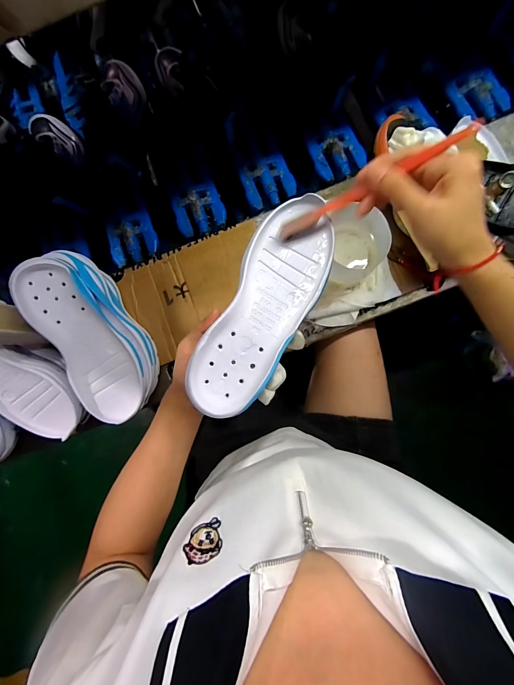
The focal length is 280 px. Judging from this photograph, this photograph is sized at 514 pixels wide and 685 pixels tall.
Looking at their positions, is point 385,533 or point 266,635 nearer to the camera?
point 266,635

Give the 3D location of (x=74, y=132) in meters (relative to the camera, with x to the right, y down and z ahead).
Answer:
(-0.382, -0.444, 0.562)

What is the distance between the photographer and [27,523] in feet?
4.389

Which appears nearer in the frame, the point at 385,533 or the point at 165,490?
the point at 385,533

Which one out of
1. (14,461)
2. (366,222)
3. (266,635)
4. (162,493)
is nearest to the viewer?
(266,635)

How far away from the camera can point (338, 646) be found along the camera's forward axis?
0.166 metres

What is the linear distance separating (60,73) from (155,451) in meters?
0.823

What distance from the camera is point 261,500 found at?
0.256m

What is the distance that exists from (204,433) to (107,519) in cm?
27.2

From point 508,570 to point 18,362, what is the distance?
54.5cm

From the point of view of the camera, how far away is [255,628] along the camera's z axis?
0.546 feet

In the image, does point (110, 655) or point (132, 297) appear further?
point (132, 297)

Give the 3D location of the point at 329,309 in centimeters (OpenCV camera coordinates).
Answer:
(11.4, -5.6, 43.3)

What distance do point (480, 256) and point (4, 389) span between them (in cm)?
58.7

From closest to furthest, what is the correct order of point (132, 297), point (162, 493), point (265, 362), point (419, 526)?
1. point (419, 526)
2. point (265, 362)
3. point (162, 493)
4. point (132, 297)

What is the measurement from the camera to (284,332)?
0.949 feet

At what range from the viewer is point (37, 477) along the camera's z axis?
1274 mm

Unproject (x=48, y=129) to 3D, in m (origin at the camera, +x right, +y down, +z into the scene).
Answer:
(-0.416, -0.430, 0.538)

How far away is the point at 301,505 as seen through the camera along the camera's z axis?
0.260 metres

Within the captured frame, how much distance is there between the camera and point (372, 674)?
0.153 metres

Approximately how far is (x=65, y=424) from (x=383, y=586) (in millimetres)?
423

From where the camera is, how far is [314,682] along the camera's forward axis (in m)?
0.152

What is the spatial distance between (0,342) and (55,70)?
63.6 centimetres
